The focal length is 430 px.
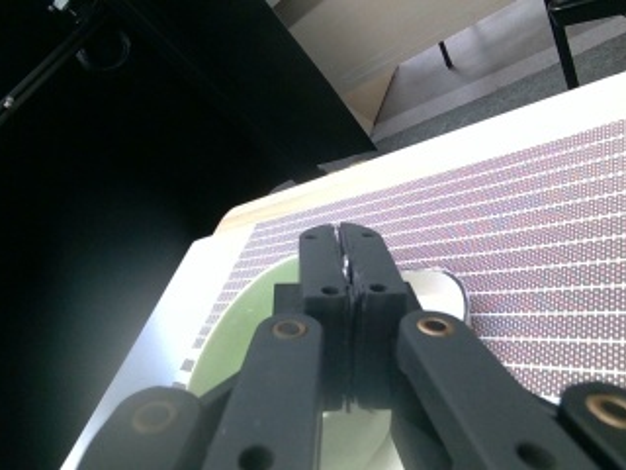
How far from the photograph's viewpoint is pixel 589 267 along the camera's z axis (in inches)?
7.71

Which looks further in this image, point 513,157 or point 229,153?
point 229,153

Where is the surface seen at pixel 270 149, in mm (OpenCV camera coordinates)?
(-156, -313, 1561)

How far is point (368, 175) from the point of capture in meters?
0.383

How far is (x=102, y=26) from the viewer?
127.6 centimetres

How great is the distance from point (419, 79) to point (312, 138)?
691 millimetres

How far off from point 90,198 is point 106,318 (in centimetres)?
35.4

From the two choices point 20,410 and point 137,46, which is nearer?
point 20,410

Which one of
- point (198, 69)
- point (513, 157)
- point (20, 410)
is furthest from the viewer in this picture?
point (198, 69)

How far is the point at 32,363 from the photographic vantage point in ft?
3.498

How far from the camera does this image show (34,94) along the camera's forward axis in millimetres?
1147

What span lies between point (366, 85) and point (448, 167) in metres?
1.755

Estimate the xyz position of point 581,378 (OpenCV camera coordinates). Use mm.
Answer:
(106, 57, 171)

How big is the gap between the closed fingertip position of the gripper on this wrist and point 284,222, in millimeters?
324

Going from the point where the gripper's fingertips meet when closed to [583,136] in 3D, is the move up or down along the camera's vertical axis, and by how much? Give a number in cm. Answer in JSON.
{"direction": "up", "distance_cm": 6.2}

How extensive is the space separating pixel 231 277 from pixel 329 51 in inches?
54.59

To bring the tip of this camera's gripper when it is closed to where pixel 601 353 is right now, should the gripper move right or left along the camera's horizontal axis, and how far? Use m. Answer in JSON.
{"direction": "right", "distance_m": 0.110}

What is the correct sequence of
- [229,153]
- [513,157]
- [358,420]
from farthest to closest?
1. [229,153]
2. [513,157]
3. [358,420]

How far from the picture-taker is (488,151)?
0.964 feet

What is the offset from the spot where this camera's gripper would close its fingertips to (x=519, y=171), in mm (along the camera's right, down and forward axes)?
(119, -44, 146)

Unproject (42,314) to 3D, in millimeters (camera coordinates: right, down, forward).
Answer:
(-719, 211, 1098)

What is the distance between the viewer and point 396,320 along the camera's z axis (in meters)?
0.082

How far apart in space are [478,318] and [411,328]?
0.533 feet

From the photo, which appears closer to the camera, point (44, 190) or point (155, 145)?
point (44, 190)

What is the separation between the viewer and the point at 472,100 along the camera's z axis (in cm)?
152.2

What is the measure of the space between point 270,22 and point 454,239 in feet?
3.827

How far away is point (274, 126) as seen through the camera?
151.9 centimetres
